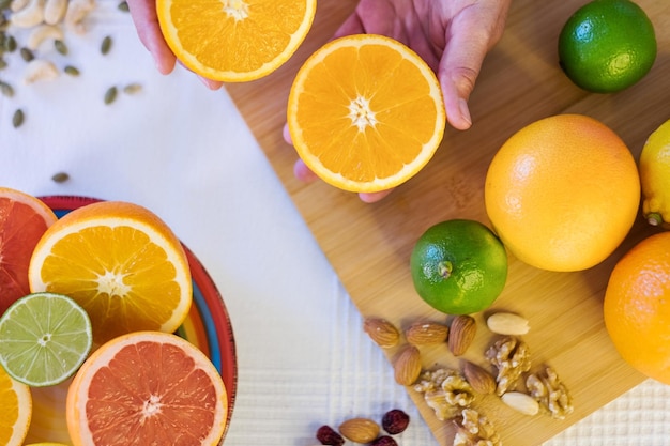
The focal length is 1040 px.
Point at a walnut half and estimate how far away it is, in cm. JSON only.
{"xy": [445, 391], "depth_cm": 54.9}
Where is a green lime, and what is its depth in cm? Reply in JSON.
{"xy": [459, 266], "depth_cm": 50.9}
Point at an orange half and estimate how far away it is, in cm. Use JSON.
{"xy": [116, 267], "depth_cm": 50.5}
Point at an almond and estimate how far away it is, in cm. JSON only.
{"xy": [461, 334], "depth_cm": 55.0}
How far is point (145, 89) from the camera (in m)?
0.602
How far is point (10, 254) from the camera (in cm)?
51.7
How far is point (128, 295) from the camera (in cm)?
50.9
